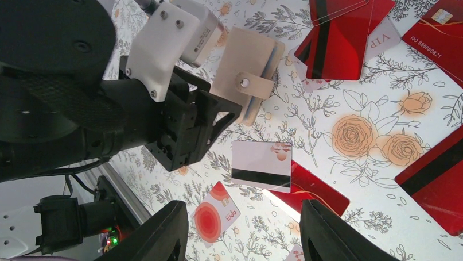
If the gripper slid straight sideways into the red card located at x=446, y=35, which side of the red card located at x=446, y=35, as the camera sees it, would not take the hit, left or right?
right
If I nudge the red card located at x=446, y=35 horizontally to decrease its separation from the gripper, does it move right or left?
left
